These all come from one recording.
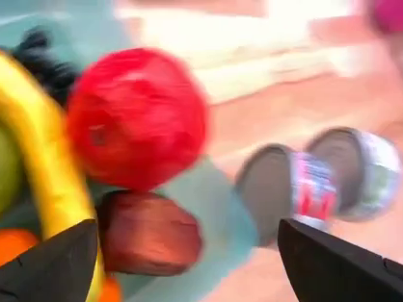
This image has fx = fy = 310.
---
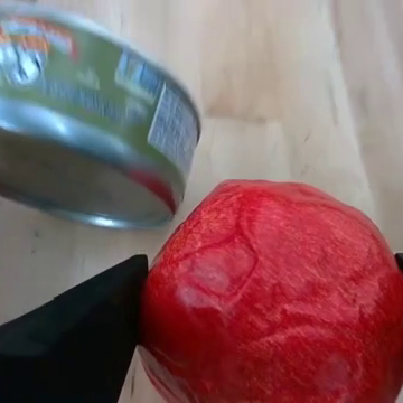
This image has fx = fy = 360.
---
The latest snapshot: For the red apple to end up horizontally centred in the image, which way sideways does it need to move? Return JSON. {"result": "left"}
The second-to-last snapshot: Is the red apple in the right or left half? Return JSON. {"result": "left"}
